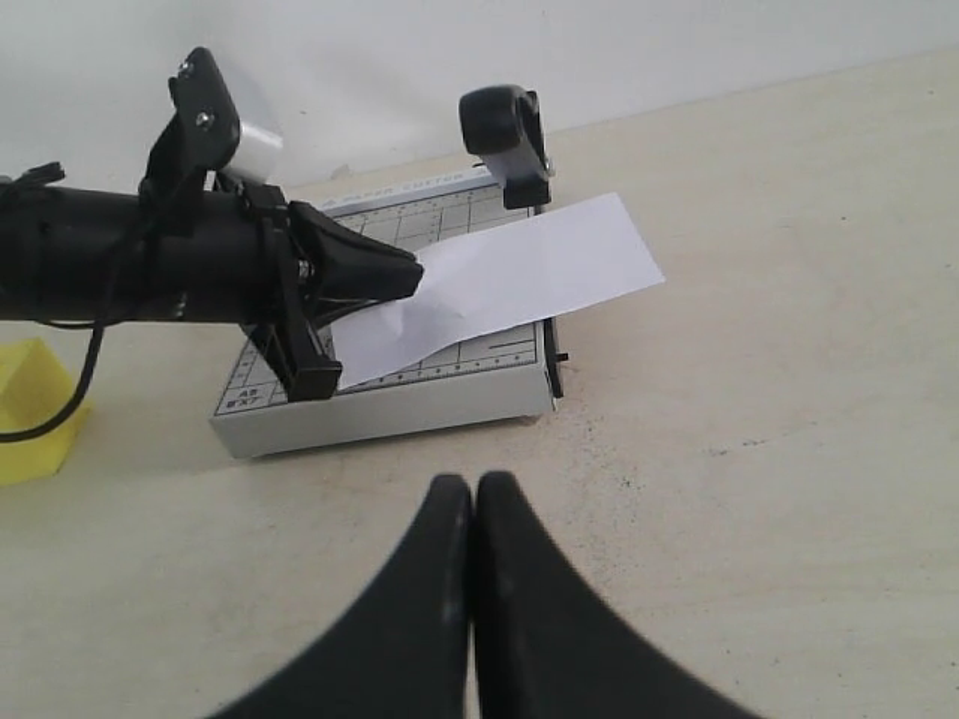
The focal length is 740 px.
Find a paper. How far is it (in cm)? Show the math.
Location: (571, 258)
Edges: (332, 335), (637, 232)
Size in the image = √((637 - 332)² + (335 - 232)²) = 322 px
Actual size ≈ 17.7 cm
Depth = focal length × actual size / size in the image = 740 × 17.7 / 322 = 40.7 cm
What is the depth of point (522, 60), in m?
0.623
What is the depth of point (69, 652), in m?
0.338
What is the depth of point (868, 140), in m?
0.515
